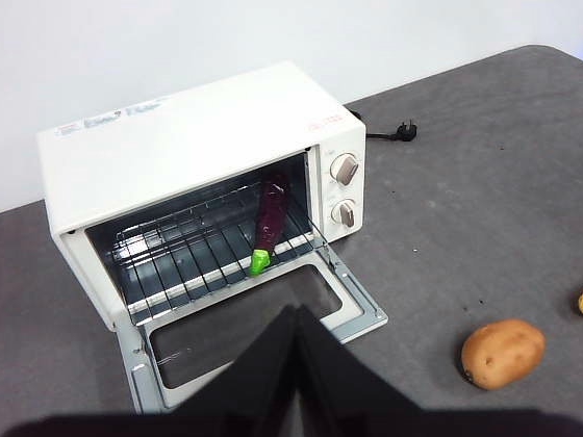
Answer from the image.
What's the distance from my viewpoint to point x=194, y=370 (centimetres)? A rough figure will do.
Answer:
57 cm
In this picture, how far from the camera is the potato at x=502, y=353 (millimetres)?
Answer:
490 mm
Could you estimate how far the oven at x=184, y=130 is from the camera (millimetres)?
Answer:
571 mm
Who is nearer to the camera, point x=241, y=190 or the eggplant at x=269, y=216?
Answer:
the eggplant at x=269, y=216
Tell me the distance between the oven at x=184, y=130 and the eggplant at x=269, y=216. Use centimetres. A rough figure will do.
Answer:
15 cm
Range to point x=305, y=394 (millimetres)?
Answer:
104 mm
